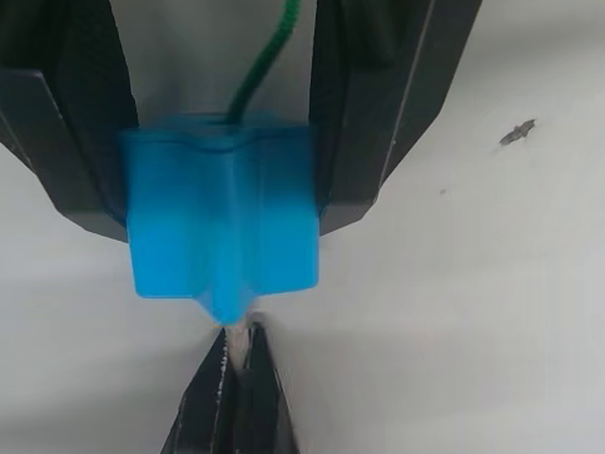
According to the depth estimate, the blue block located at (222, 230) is 77 mm from the camera.
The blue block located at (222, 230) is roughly 30 mm across.
